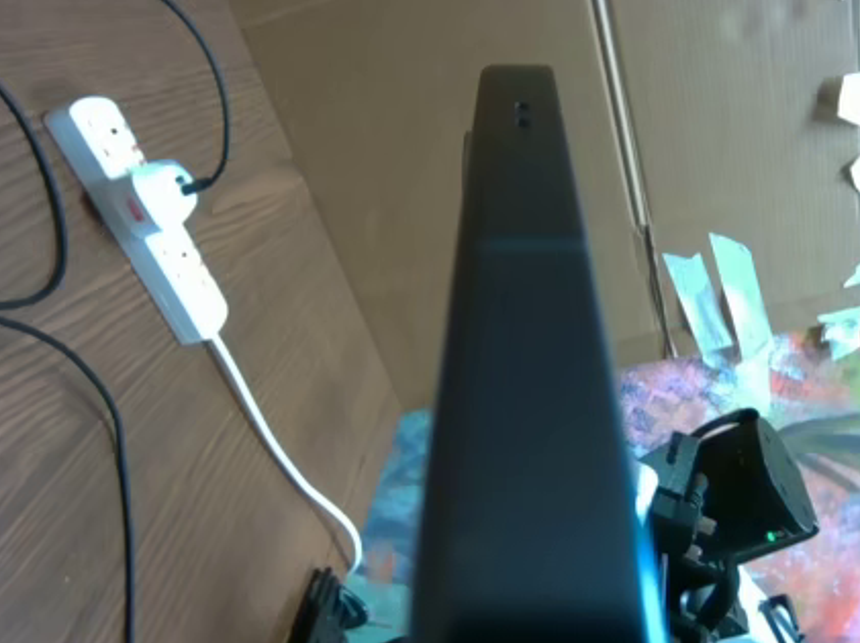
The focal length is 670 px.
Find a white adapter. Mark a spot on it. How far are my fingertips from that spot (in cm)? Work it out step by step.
Where the fingertips would meet: pixel (518, 599), depth ≈ 9.5 cm
White adapter: pixel (135, 188), depth ≈ 49.7 cm
Ahead = object depth - fingertip depth = 49.7 - 9.5 = 40.2 cm
Right of the fingertips ≈ -29.2 cm
Down from the fingertips ≈ -16.6 cm
Straight-line distance = √(ahead² + right² + down²) = √(40.2² + (-29.2)² + (-16.6)²) = 52.4 cm
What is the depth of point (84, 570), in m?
0.438
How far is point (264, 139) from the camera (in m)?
0.829
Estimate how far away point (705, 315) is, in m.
1.006
